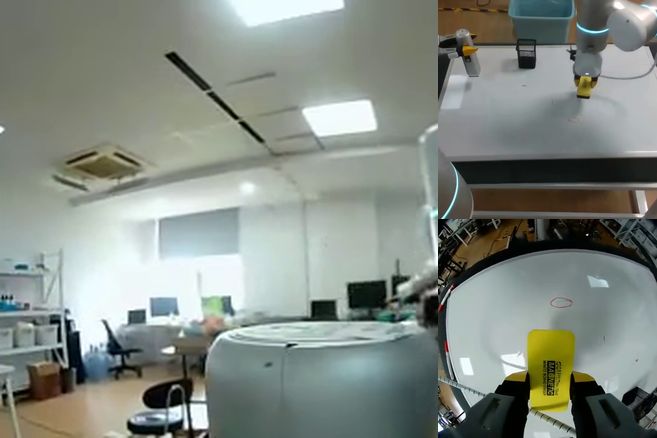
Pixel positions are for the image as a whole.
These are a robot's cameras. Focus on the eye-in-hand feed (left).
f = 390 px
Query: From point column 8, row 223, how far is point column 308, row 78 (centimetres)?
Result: ~393.1 centimetres
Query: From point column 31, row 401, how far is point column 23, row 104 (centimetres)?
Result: ~295.5 centimetres
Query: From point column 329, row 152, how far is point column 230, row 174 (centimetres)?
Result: ~122.6 centimetres
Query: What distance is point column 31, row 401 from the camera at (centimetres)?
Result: ~366.4 centimetres
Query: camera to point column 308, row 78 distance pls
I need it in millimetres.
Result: ~2822 millimetres
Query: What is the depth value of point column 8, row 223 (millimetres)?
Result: ~4555 millimetres
